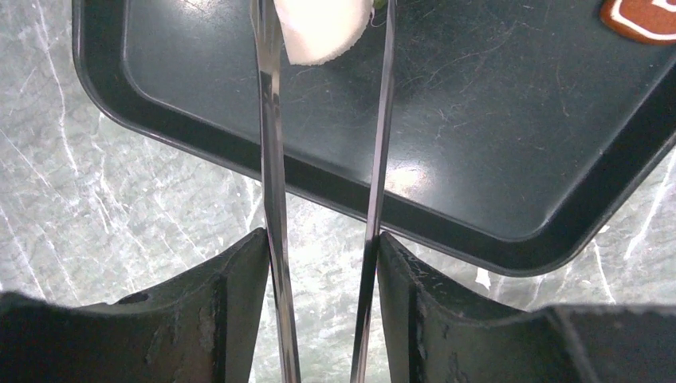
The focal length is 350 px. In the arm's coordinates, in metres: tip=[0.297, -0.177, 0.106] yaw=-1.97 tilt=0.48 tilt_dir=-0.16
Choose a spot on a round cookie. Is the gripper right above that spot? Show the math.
Round cookie: at (642, 19)
Going straight down, the gripper lands at: (347, 160)
Error right in the picture ≈ 0.151 m
Error up in the picture ≈ 0.089 m
Picture right, in the arm's axes = (cos(yaw), sin(yaw)) = (cos(-1.97), sin(-1.97)) = (-0.389, -0.921)
Picture up, in the arm's axes = (-sin(yaw), cos(yaw)) = (0.921, -0.389)
Move = error right × picture right + error up × picture up = 0.151 × (-0.389, -0.921) + 0.089 × (0.921, -0.389) = (0.023, -0.174) m
Target = tip + move = (0.297, -0.177) + (0.023, -0.174) = (0.320, -0.351) m
Distance to move = √(0.023² + (-0.174)²) = 0.176 m
Lined up (within 0.02 m)? 0.176 ≥ 0.02, so no
